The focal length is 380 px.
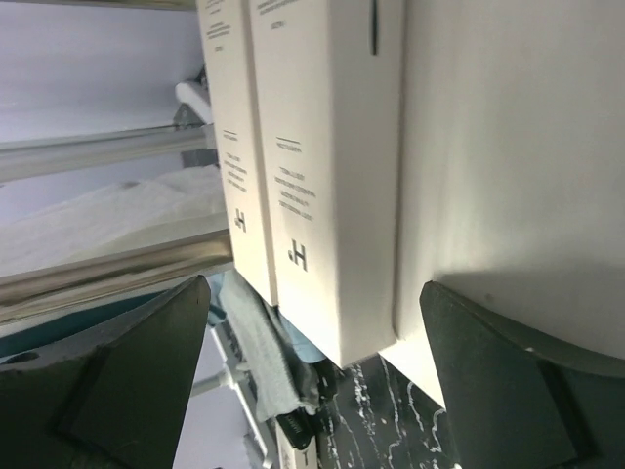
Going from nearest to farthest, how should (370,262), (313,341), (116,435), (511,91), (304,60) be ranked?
(116,435) → (511,91) → (304,60) → (370,262) → (313,341)

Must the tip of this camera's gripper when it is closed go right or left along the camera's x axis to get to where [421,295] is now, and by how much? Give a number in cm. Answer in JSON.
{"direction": "right", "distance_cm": 4.3}

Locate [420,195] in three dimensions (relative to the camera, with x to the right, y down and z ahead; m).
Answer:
(0.039, -0.016, 0.144)

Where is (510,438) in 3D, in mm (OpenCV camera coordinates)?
(42, 43, 81)

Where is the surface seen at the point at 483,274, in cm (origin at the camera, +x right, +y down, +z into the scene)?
(5.6, 1.2, 12.7)

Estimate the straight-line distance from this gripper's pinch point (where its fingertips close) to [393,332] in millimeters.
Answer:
51

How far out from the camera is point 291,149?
0.501ft

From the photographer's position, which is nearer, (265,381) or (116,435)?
(116,435)

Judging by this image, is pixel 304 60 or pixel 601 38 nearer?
pixel 601 38

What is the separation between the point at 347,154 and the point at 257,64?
6.4cm

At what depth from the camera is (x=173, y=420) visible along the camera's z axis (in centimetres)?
11.4

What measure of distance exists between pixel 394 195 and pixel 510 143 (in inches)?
1.92

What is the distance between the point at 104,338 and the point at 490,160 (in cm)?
11.5

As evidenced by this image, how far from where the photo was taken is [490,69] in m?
0.11

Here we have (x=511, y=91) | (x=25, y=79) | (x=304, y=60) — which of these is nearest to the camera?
(x=511, y=91)

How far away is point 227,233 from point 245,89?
11.7 cm

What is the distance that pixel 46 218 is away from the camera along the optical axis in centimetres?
51.6

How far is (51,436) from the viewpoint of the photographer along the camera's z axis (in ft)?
0.21

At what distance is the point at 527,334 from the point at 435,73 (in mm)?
86

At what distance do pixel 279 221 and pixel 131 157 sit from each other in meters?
0.30

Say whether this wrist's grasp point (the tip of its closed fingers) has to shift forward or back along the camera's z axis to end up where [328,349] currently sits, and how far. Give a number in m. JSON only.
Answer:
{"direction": "forward", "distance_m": 0.019}

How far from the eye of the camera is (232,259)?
270mm

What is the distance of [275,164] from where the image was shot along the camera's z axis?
168 millimetres

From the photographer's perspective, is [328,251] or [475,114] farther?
[328,251]

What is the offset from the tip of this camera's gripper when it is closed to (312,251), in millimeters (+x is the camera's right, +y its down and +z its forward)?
(0, -14, 10)

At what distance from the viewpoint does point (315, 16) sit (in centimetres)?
12.2

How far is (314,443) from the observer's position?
48.5 centimetres
